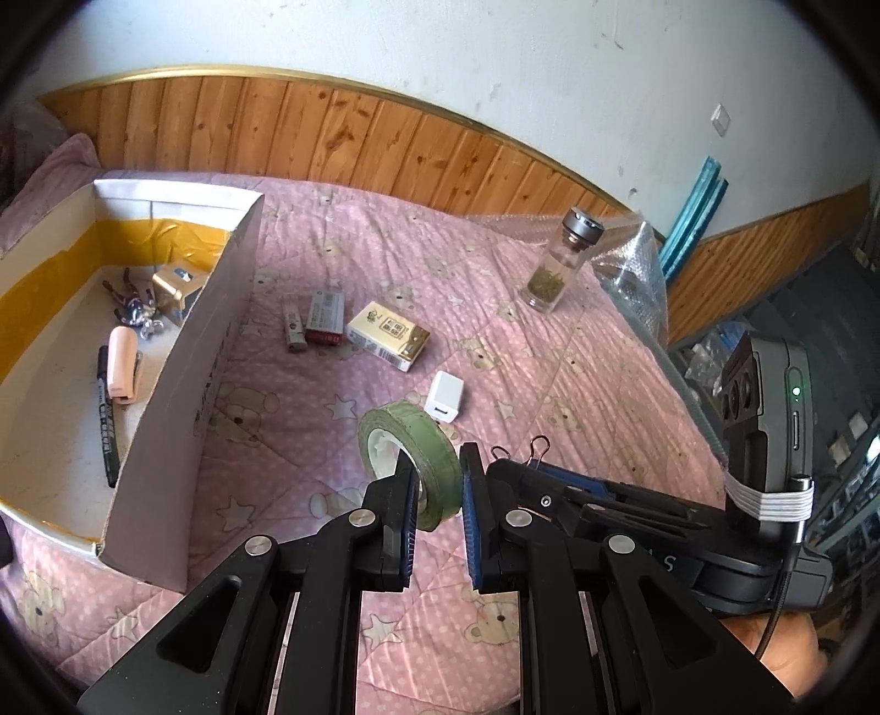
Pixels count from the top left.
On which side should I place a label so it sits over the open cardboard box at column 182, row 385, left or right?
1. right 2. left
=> 2.
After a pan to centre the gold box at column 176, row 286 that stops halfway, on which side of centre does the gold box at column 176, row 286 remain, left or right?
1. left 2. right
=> 1.
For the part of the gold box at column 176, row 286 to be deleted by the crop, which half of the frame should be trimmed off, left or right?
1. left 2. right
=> 1.
